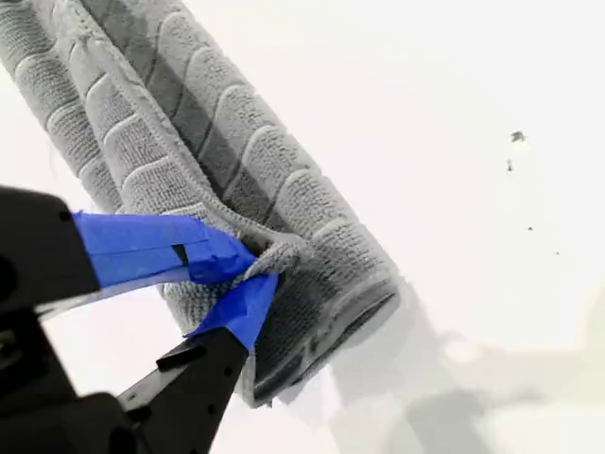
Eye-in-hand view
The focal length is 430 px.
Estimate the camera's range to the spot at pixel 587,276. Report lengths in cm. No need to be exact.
11
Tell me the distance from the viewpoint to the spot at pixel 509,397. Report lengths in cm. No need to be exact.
13
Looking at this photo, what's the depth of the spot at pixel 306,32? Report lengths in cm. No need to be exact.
15
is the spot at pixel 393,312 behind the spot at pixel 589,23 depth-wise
Yes.
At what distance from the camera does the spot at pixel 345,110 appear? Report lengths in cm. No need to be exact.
15
